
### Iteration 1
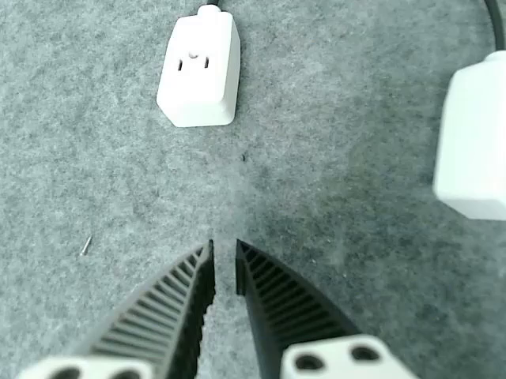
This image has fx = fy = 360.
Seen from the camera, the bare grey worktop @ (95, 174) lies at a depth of 17.6 centimeters.
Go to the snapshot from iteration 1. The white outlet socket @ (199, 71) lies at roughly 14.7 centimeters from the camera.

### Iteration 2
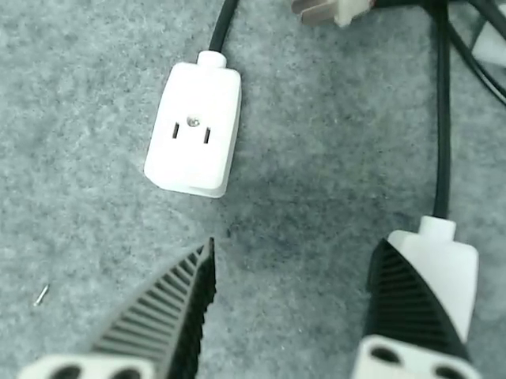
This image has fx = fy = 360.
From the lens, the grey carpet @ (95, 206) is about 15.5 centimeters away.
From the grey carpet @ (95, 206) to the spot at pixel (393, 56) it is 14.3 centimeters.
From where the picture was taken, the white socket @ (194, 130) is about 13.3 centimeters away.
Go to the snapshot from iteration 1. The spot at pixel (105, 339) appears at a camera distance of 8.1 centimeters.

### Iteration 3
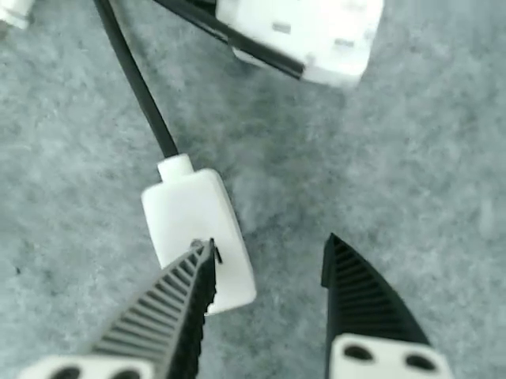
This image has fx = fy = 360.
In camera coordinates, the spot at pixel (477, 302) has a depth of 14.2 centimeters.
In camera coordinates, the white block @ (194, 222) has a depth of 12.4 centimeters.

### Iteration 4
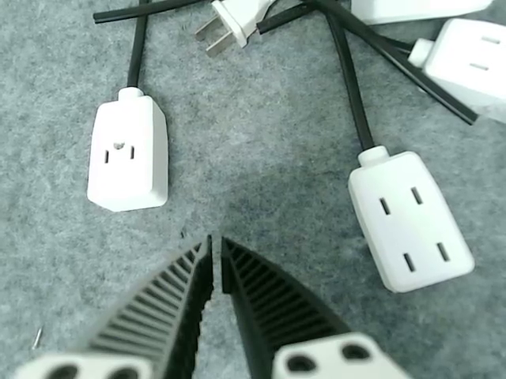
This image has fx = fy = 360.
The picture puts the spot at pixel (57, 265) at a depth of 17.3 centimeters.

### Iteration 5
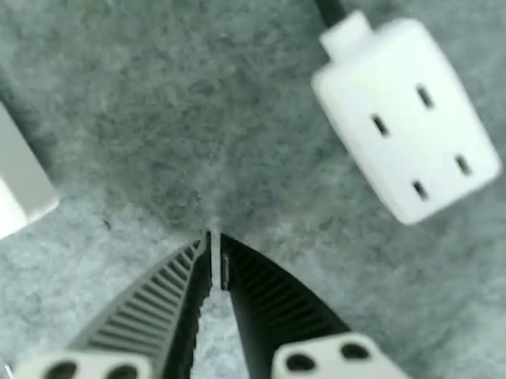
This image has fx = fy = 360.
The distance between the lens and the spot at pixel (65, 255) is 12.3 centimeters.
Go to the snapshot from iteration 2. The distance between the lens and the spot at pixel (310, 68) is 15.5 centimeters.
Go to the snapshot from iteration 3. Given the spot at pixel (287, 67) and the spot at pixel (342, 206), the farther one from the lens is the spot at pixel (342, 206).
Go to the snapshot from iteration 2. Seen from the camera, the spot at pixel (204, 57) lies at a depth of 14.3 centimeters.
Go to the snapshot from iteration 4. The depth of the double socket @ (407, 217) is 13.0 centimeters.
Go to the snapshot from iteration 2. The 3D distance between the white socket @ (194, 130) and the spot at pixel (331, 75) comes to 6.6 centimeters.
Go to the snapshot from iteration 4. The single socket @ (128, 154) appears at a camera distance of 15.3 centimeters.
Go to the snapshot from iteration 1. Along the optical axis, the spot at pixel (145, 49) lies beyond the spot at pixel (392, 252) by 4.8 centimeters.
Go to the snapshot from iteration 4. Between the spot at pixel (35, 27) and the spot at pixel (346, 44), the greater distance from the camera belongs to the spot at pixel (35, 27).
